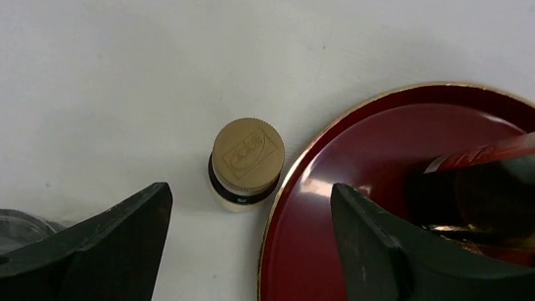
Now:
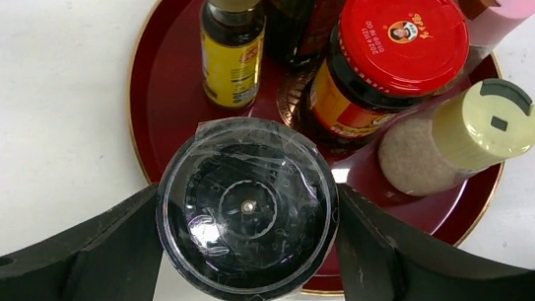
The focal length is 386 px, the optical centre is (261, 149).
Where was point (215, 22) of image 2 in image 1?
hidden
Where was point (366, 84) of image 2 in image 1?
out of view
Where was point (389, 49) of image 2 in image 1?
out of view
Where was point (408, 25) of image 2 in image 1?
out of view
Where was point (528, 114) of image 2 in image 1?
out of view
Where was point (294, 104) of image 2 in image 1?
hidden
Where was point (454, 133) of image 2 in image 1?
out of view
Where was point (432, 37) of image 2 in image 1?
out of view
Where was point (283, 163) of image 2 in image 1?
out of view
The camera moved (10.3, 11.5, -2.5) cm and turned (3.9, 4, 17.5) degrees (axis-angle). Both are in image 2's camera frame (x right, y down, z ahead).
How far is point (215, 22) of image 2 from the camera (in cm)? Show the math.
In image 1: hidden, so can't triangulate
Depth by eye ≈ 20.6 cm
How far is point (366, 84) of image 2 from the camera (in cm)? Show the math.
In image 1: out of view, so can't triangulate
Depth by eye ≈ 19.2 cm
